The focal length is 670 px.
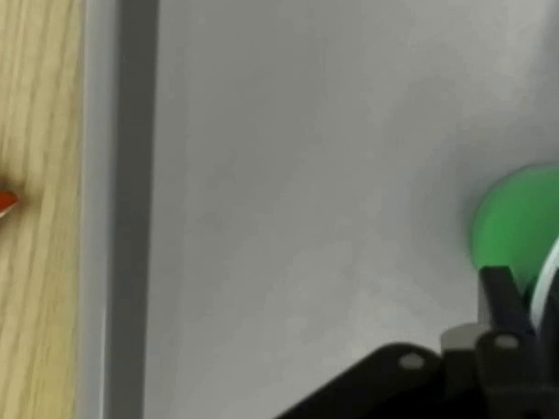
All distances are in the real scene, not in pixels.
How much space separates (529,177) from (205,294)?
128 mm

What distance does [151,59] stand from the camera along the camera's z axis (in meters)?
0.25

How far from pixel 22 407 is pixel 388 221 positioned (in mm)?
156

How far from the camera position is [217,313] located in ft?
0.87

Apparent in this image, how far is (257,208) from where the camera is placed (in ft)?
0.85

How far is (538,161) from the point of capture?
251 millimetres

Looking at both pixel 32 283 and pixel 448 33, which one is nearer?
pixel 448 33

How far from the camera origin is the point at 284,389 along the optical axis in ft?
0.88

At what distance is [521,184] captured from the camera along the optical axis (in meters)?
0.22

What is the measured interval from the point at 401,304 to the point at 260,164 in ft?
0.25

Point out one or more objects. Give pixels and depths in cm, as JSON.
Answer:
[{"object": "tray", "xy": [322, 146], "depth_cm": 25.4}]

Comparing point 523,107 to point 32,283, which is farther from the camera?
point 32,283

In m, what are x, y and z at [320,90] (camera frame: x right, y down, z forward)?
(0.015, -0.044, 0.252)

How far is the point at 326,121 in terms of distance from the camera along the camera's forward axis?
25.3cm

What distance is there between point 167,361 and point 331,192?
9.1cm

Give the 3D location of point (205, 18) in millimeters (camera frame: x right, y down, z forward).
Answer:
(-25, -67, 250)

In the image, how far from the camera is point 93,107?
24.3 cm
